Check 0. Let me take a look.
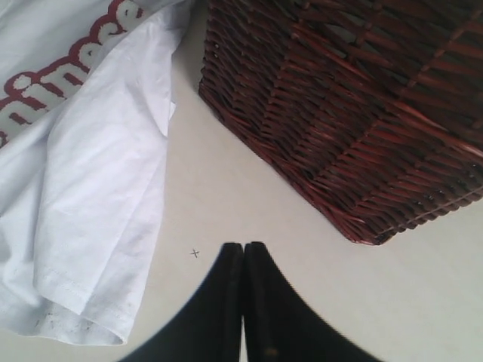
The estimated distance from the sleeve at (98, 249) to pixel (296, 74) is 22.4cm.
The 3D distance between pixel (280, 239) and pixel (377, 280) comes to 11.1cm.
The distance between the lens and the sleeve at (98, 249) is 32.5cm.
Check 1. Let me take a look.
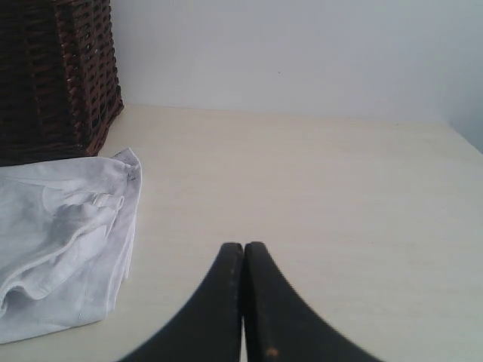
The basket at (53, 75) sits 42.5cm from the camera.
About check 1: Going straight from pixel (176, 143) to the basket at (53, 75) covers 19.1cm.
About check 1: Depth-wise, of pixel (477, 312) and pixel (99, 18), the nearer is pixel (477, 312).
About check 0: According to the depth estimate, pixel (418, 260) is 41.9cm from the camera.
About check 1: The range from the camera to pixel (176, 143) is 56.2cm.
